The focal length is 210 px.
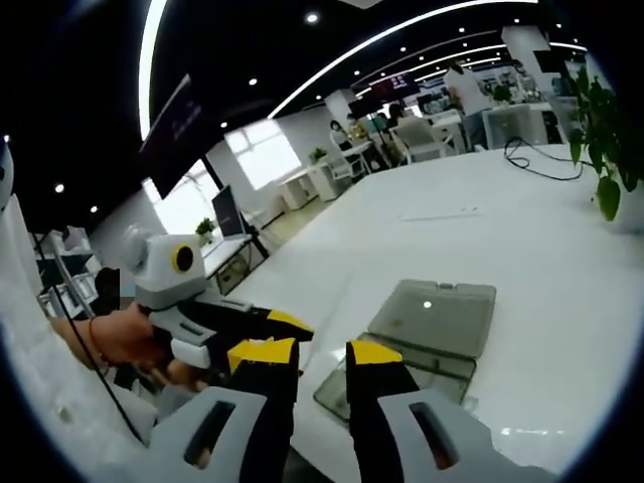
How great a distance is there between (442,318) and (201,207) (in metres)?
4.97

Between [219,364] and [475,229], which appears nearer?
[219,364]

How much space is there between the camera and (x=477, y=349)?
6.72 inches

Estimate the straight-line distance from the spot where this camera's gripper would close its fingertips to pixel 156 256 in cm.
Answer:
15.5

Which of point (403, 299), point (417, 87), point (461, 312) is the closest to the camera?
point (461, 312)

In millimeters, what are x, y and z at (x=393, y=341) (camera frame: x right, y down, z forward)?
(91, 122, 242)

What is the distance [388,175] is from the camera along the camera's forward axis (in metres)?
1.05

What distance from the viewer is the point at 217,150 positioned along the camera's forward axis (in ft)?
14.27

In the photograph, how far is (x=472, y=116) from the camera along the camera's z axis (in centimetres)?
146.5

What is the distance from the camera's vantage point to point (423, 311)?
27.4cm

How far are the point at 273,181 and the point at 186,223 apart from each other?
239.0 centimetres

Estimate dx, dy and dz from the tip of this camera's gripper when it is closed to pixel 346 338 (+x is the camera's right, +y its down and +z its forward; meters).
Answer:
(0.036, 0.094, 0.208)

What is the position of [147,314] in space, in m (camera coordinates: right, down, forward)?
(-0.161, 0.063, 0.138)

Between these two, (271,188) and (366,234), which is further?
(271,188)

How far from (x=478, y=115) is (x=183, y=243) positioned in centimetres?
246.9

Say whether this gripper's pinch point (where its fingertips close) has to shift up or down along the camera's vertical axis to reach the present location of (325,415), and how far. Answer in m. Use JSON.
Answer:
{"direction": "down", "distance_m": 0.169}

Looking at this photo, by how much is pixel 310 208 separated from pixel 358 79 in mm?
4070

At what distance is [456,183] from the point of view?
0.60 meters

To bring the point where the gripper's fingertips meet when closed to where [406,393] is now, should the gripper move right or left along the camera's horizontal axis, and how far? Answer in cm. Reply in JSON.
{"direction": "right", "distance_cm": 2.5}

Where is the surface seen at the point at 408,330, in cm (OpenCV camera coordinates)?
(11.6, 11.5, 25.7)

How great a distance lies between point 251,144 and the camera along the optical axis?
4779 mm

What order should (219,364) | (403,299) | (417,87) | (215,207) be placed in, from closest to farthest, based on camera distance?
(219,364), (403,299), (215,207), (417,87)

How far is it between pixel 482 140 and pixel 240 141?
511.5 cm

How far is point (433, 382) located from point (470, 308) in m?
0.11

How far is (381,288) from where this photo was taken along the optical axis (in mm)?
397

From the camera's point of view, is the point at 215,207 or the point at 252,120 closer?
the point at 215,207

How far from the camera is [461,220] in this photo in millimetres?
429
